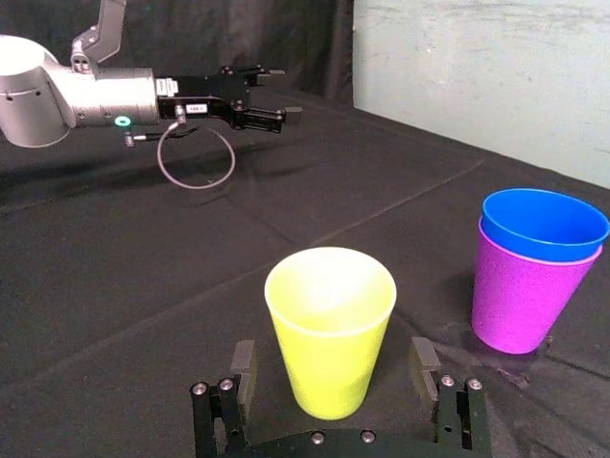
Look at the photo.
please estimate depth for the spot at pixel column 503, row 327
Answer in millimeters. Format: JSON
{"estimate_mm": 231}
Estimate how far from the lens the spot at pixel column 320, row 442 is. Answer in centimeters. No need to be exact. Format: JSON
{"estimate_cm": 11}
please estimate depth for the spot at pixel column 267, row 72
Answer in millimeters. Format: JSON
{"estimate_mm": 455}
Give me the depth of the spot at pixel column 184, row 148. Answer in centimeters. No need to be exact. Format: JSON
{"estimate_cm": 57}
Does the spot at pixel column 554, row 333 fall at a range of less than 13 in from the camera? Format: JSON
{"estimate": true}
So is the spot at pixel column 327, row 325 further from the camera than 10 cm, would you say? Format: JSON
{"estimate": true}
